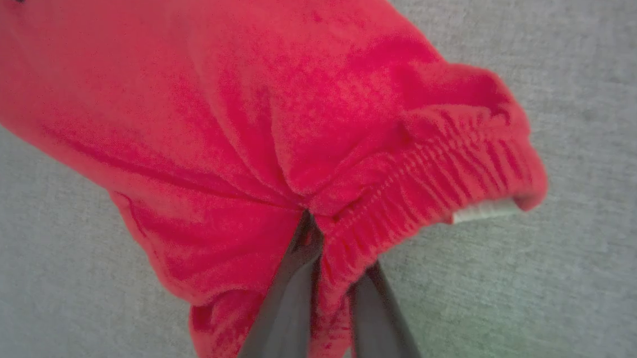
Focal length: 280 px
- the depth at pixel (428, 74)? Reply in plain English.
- The estimated depth of pixel (428, 74) from the camera is 87 mm.
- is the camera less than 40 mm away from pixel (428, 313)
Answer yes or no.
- No.
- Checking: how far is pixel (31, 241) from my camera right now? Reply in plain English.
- From the lens, pixel (31, 241) is about 149 mm away.
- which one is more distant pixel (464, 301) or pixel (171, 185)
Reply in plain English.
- Between pixel (171, 185) and pixel (464, 301), the one that lies farther from the camera is pixel (171, 185).
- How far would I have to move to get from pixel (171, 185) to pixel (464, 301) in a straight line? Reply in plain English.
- Between pixel (171, 185) and pixel (464, 301), the distance is 116 mm.
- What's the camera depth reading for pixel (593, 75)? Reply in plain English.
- From the viewpoint of this photo, pixel (593, 75) is 82 mm away.
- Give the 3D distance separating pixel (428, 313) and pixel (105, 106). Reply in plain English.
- Measured point to point, pixel (428, 313) and pixel (105, 106) are 160 mm apart.
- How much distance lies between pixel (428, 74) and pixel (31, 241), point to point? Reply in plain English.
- The vector from pixel (428, 74) to pixel (31, 241) has a length of 216 mm.
